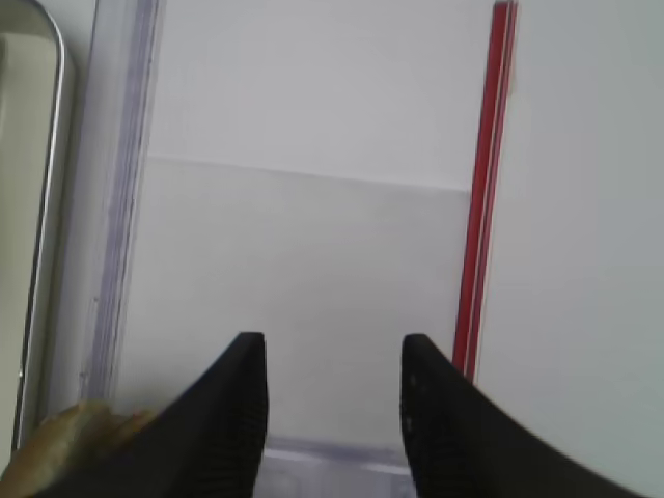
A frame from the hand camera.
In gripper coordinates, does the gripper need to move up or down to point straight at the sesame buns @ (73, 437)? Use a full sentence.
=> To aim directly at the sesame buns @ (73, 437), the end effector must shift, in its own frame, down.
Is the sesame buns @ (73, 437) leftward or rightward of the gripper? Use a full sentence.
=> Compared with the jaws, the sesame buns @ (73, 437) is off to the left.
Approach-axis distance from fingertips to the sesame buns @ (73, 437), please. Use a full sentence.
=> In the pointing direction, the distance still to close between the jaws and the sesame buns @ (73, 437) is 2.3 cm.
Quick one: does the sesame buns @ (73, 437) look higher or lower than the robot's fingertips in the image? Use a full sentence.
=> In the image, the sesame buns @ (73, 437) appears lower than the robot's fingertips.
